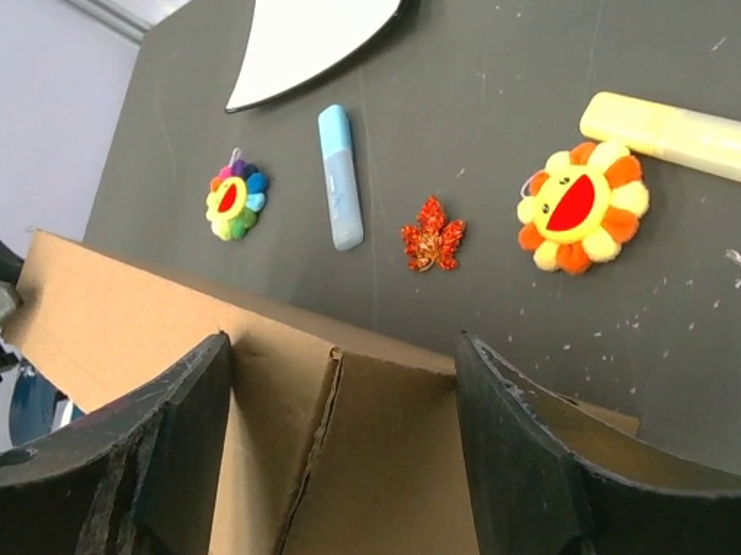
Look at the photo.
Input: Starting from the middle of the photo, should the arm slide left or right to avoid the sunflower toy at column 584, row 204?
Output: left
Input: From the wrist camera's view, which side of the sunflower toy faces away from the gripper: right or left?
Output: right
